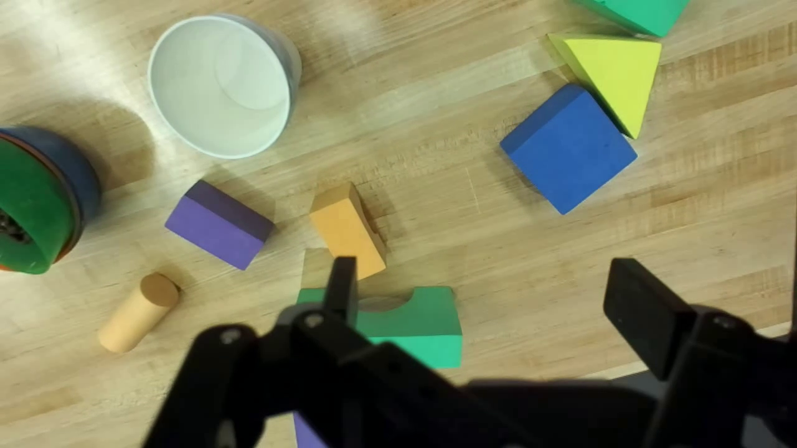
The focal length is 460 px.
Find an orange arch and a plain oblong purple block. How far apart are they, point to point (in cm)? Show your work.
Orange arch: pixel (348, 231), depth ≈ 38.5 cm
Plain oblong purple block: pixel (215, 231), depth ≈ 38.2 cm
Difference in the image plane ≈ 11.2 cm
Depth difference = 38.5 - 38.2 = 0.3 cm
Total distance = sqrt(difference in the image plane^2 + depth difference^2) = sqrt(11.2^2 + 0.3^2) = 11.2 cm
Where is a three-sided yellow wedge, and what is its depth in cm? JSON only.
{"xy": [616, 74], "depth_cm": 33.3}
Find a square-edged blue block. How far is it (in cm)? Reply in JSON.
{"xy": [570, 152], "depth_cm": 36.0}
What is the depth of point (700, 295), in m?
0.469
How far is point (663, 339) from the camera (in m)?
0.128
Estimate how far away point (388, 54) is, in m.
0.361
